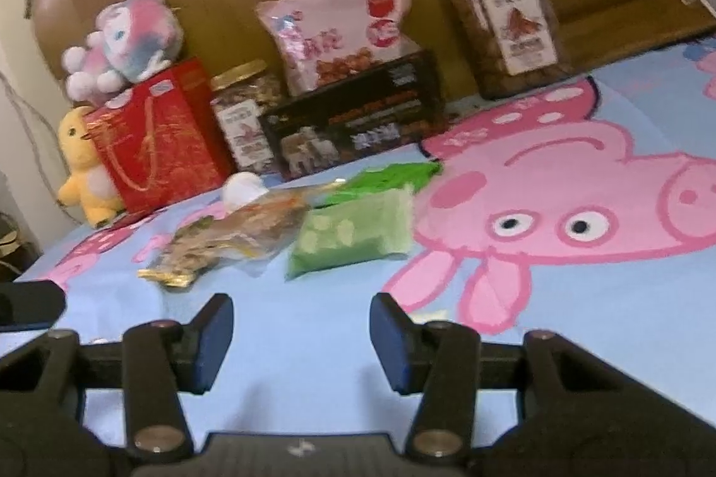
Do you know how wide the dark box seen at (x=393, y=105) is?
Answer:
Probably around 0.084 m.
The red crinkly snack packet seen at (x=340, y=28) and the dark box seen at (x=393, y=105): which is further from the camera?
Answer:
The red crinkly snack packet is the farther one.
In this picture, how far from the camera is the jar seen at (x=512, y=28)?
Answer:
Looks like 0.446 m.
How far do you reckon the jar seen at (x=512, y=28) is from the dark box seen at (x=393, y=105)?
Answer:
The distance is about 0.160 m.
